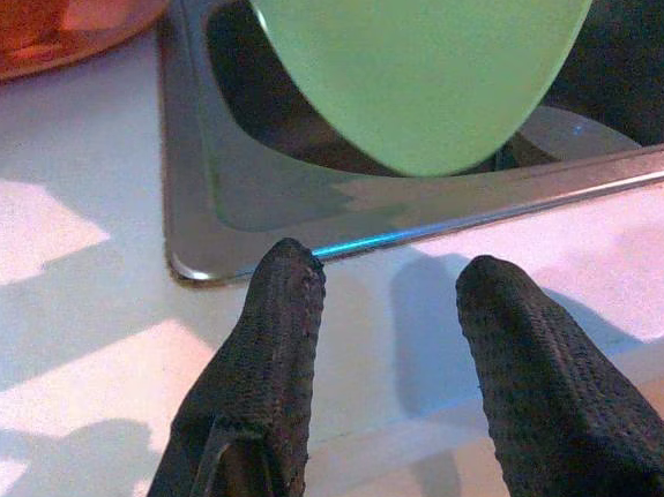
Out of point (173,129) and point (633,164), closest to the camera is point (633,164).
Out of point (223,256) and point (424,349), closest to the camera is point (424,349).
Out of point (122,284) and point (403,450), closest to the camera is point (403,450).
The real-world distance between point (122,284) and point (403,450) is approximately 11 cm.
